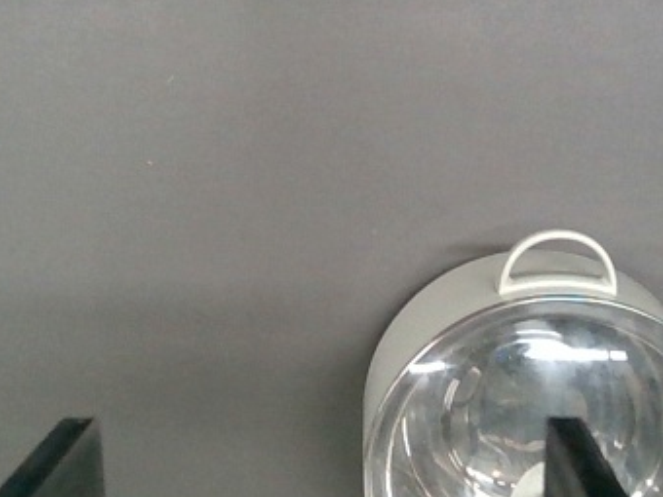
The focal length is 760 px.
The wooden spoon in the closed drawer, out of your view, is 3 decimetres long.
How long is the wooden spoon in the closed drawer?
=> The wooden spoon is 3 decimetres long.
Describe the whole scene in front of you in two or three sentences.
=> A pale pot with a clear, shiny lid sits at the lower right on a plain grey surface, partly cut off by the edge of the view. Two dark gripper fingers show at the bottom, one at the left and one in front of the lid. The rest of the surface is mostly empty.
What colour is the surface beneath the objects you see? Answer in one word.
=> Grey
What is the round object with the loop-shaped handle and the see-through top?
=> It is a pot with a clear lid.
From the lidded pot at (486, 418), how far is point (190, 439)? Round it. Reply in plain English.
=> Estimated: 0.24 meters.
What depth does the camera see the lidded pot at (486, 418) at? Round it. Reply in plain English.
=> Approximately 0.58 meters.
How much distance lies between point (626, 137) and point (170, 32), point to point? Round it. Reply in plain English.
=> It's about 0.35 meters.
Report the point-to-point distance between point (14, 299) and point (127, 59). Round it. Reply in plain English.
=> Best guess: 0.21 meters.
